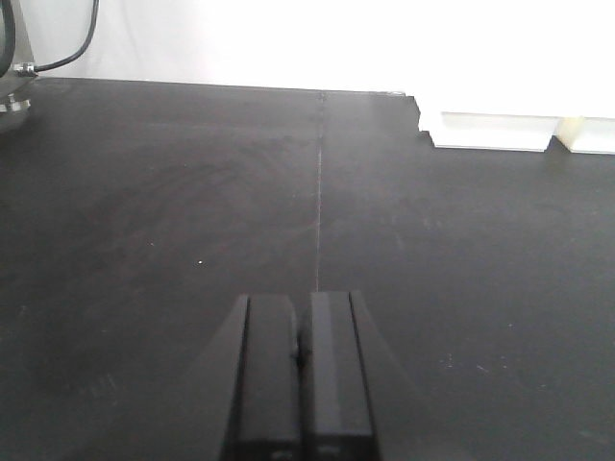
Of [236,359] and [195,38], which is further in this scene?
[195,38]

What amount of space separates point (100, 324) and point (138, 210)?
0.14 meters

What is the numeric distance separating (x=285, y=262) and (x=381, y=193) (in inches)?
5.64

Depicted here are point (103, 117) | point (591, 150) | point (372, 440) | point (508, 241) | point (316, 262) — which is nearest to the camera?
point (372, 440)

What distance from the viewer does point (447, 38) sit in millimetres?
691

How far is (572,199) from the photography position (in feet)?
1.55

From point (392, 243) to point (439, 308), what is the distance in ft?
0.26

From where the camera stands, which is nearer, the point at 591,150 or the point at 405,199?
the point at 405,199

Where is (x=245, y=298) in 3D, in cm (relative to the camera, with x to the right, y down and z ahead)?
(-1.2, 2.0, 10.7)

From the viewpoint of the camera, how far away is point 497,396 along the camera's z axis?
278 mm

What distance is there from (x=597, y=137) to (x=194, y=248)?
0.47 m

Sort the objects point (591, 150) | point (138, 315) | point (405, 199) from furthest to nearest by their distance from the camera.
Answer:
point (591, 150), point (405, 199), point (138, 315)

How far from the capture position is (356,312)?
0.335 ft

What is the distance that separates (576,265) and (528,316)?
86 mm

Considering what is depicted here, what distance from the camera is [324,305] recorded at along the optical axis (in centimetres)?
10.3

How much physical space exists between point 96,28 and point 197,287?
54.8 centimetres

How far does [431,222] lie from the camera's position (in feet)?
1.41

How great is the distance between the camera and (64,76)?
2.465 ft

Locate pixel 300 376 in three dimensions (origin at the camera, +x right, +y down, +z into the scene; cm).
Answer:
(0.0, 3.1, 8.8)

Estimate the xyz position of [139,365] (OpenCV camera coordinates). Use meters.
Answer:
(-0.097, 0.095, 0.290)

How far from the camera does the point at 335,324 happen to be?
0.322ft

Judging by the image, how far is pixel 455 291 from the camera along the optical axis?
0.35 metres

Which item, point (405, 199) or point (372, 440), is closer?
point (372, 440)
